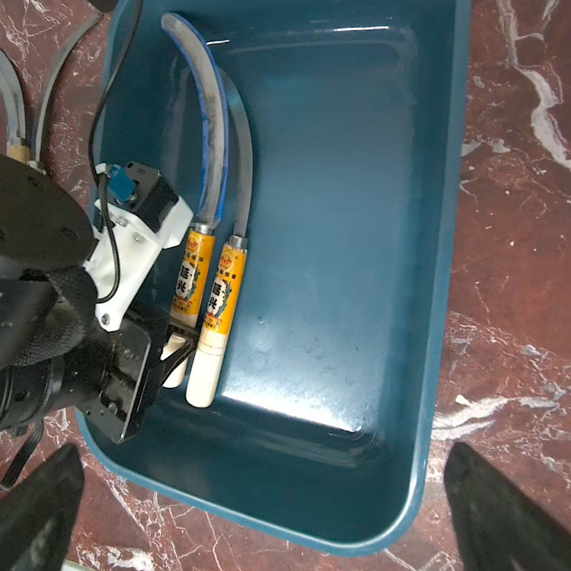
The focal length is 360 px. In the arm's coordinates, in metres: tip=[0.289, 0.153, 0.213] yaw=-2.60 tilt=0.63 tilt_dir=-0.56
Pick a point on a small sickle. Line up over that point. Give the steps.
Small sickle: pixel (193, 271)
Where the gripper would land: (341, 348)
Error right in the picture ≈ -0.115 m
Error up in the picture ≈ 0.055 m
Picture right, in the arm's axes = (cos(yaw), sin(yaw)) = (cos(-2.60), sin(-2.60)) = (-0.857, -0.516)
Picture up, in the arm's axes = (-sin(yaw), cos(yaw)) = (0.516, -0.857)
Move = error right × picture right + error up × picture up = -0.115 × (-0.857, -0.516) + 0.055 × (0.516, -0.857) = (0.127, 0.012) m
New position = tip + move = (0.289, 0.153) + (0.127, 0.012) = (0.416, 0.165) m
Length of the move = √(0.127² + 0.012²) = 0.128 m
Lined up before the move (within 0.02 m)? 0.128 ≥ 0.02, so no
